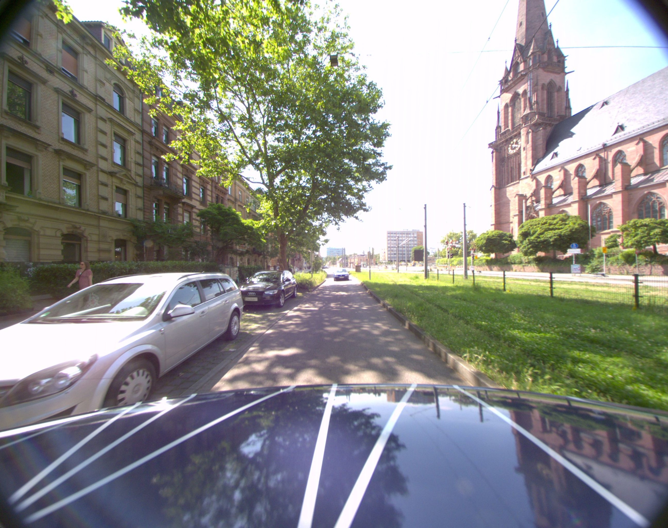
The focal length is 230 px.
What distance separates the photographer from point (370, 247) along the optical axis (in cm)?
2247

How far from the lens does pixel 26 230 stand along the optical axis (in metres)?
11.9

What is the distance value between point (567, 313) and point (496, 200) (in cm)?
6504

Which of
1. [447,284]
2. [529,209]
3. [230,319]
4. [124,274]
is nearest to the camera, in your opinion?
[230,319]

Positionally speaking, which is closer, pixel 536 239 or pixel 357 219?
pixel 357 219

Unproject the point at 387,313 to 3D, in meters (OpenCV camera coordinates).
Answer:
(1.75, 1.59, 7.89)

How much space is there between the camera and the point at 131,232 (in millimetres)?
17649

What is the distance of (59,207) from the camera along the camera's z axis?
12915 millimetres

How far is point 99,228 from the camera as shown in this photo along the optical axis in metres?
15.3

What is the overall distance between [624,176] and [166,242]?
58292mm

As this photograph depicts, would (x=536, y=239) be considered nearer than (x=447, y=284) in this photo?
No

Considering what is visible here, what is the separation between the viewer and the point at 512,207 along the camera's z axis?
56.9 meters

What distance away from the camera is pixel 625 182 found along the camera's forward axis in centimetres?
3410

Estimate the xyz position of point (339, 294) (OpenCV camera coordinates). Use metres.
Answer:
(0.25, 1.68, 14.13)

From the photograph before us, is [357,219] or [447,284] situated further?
[447,284]

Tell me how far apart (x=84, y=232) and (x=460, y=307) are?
21112 millimetres

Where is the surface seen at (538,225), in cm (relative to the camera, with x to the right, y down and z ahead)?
(2898, -589, 3341)

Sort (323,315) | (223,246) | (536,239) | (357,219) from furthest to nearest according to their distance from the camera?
(536,239)
(223,246)
(357,219)
(323,315)

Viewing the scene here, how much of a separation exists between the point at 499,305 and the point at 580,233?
32.2 m

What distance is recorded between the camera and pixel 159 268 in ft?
40.3

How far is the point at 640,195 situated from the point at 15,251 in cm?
6278

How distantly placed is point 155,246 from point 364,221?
59.1ft

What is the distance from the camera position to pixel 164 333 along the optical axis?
9.96 ft
